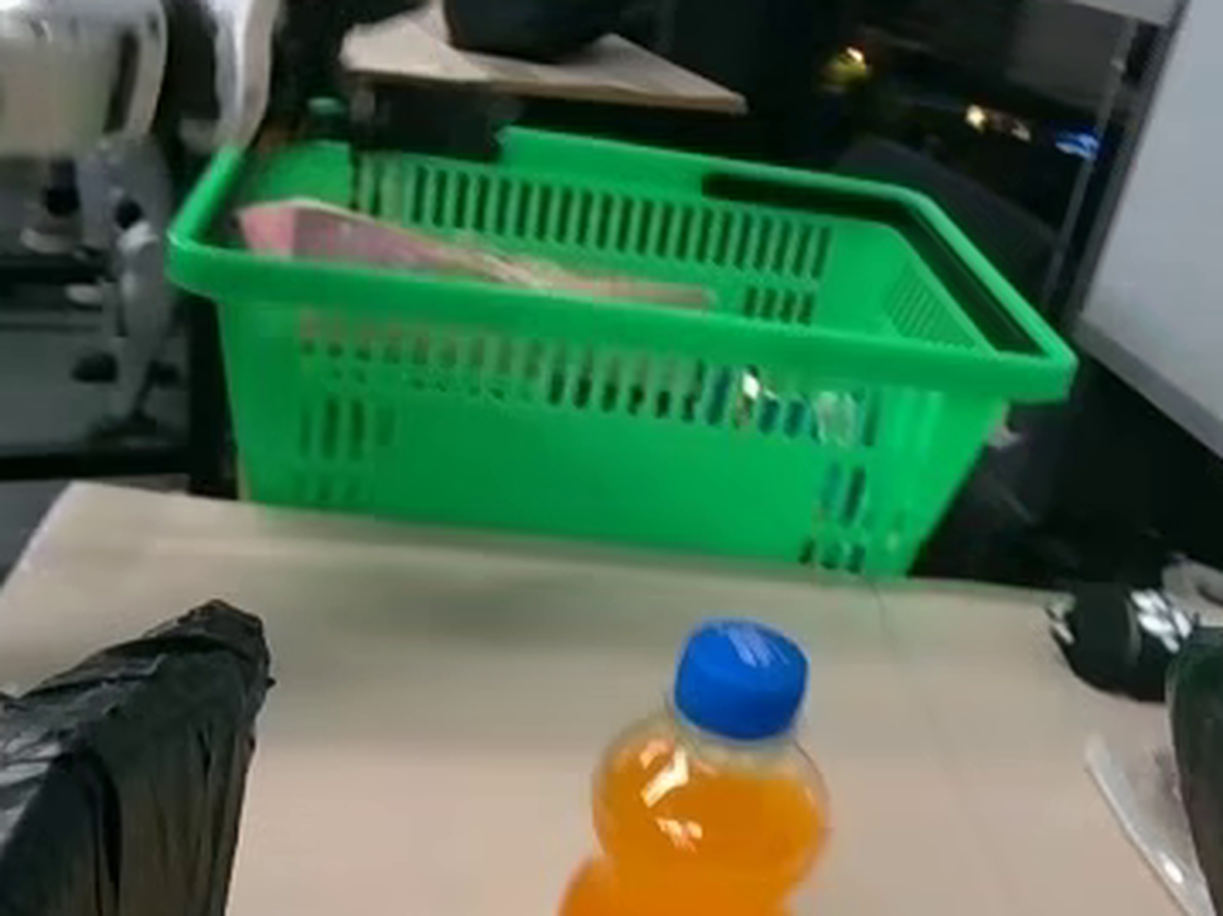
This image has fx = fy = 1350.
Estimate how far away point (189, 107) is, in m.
0.44
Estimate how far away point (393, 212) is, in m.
0.78
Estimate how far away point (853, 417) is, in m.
0.60
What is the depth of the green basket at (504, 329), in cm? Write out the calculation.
True size ≈ 37.0 cm
Edge pixels: (202, 294), (1062, 396)
Size in pixels = √((1062 − 202)² + (396 − 294)²) = 866 px
Distance = focal length × true size ÷ size in pixels = 1350 × 37.0 ÷ 866 = 57.7 cm
